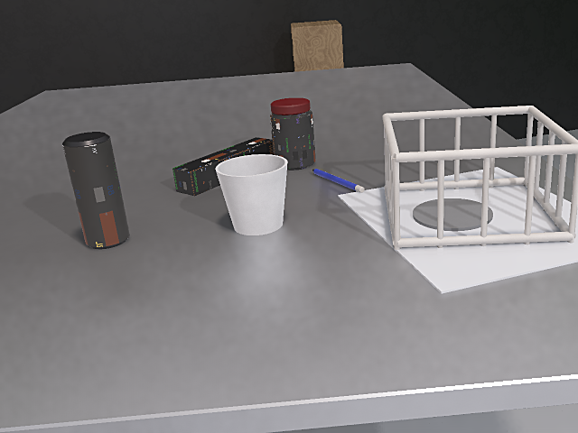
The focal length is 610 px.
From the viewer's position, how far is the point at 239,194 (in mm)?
719

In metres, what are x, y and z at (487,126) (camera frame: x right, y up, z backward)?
(0.372, 0.169, -1.124)

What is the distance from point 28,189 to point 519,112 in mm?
753

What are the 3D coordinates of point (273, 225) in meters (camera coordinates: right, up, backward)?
(-0.019, -0.012, -0.747)

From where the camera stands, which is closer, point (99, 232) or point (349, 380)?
point (349, 380)

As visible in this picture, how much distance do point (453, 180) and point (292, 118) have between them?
268mm

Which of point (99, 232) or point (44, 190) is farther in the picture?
point (44, 190)

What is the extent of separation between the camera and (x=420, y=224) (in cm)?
72.8

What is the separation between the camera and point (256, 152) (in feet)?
3.226

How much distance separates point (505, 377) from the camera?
0.456m

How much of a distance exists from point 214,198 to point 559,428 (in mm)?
1024

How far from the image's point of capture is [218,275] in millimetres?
656

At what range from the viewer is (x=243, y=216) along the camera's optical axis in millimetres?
735

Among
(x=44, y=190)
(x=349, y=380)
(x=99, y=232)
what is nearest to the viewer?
(x=349, y=380)

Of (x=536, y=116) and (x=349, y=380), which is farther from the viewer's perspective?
(x=536, y=116)

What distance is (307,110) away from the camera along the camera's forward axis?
37.32 inches

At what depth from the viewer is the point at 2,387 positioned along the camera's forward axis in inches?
19.93

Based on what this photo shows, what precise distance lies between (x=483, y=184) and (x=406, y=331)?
20.1cm

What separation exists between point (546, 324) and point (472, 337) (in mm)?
69

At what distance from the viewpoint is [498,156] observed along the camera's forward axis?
0.618m

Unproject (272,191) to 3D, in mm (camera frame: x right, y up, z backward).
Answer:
(-20, 29, -723)

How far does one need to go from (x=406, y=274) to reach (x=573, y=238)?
0.192 m

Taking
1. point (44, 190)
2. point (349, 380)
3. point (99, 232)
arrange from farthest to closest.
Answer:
point (44, 190), point (99, 232), point (349, 380)
